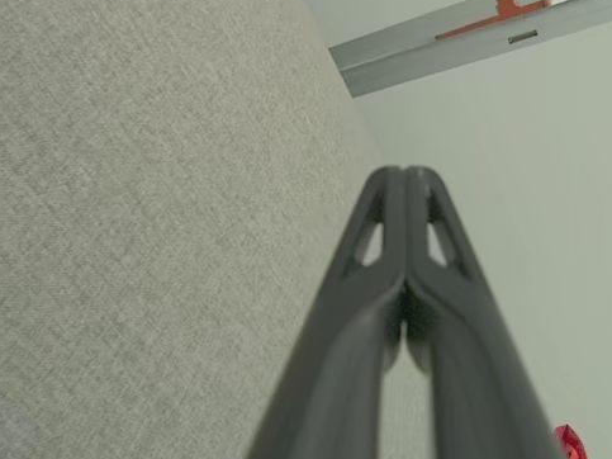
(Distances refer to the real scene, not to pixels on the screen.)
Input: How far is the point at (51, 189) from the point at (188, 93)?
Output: 3.3 in
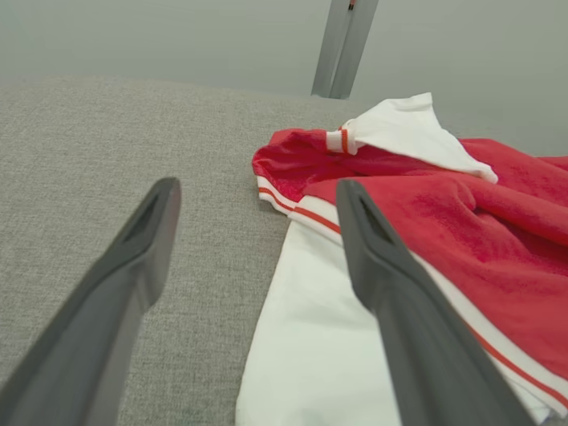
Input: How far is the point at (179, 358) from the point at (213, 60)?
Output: 23.7 in
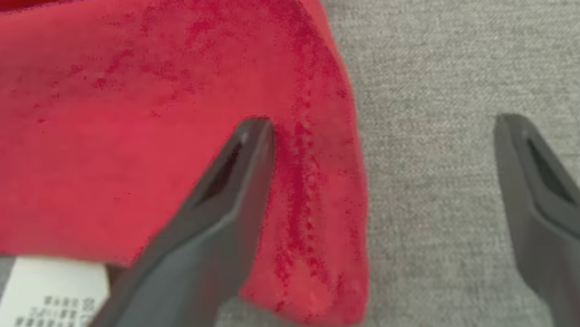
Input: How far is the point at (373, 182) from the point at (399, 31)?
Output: 1.7 in
